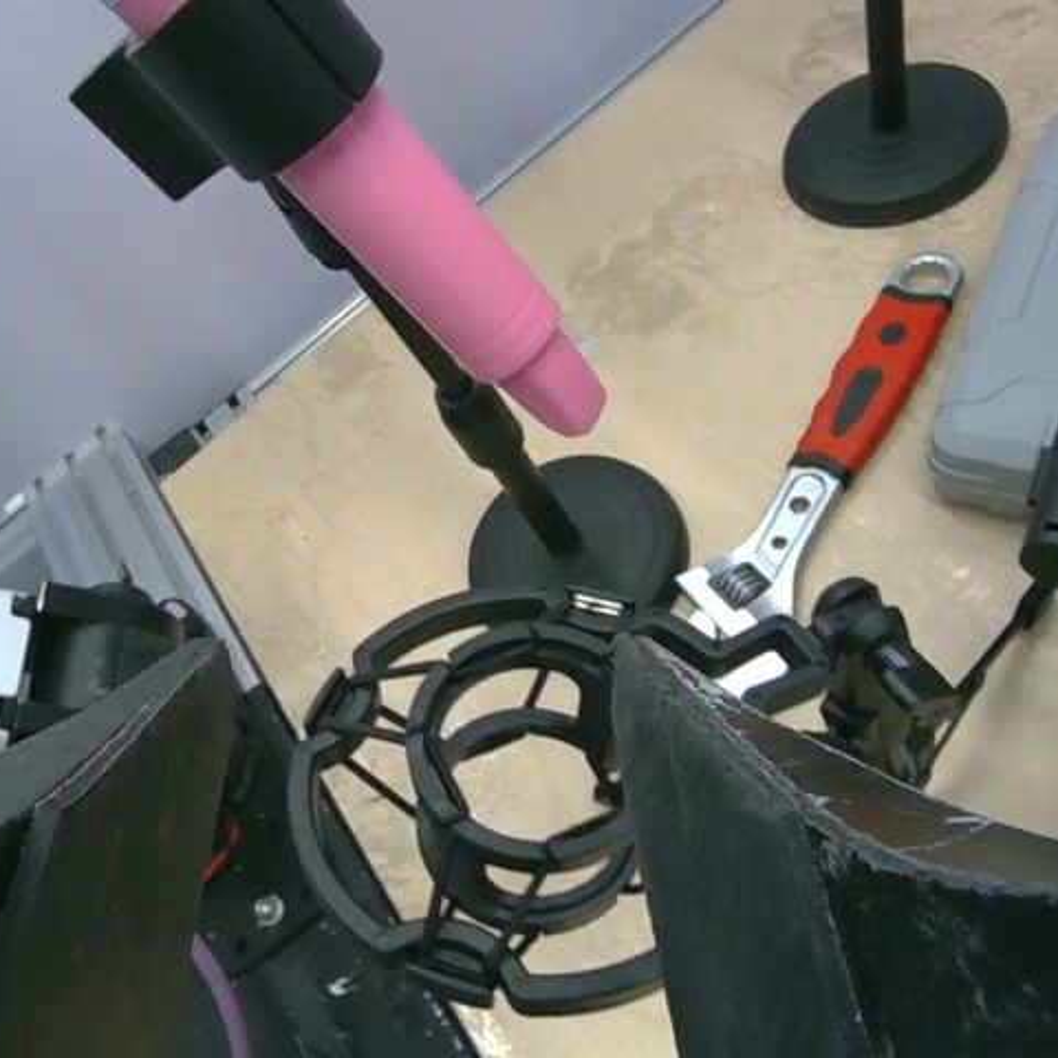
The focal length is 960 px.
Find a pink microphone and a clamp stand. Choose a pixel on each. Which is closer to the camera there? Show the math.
Pink microphone: at (369, 181), depth ~ 22.9 cm
Clamp stand: at (902, 137), depth ~ 49.7 cm
Compare the depths: 22.9 < 49.7
Closer to the camera: pink microphone
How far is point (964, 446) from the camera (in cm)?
37.6
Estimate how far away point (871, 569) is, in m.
0.414
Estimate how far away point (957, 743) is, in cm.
36.6
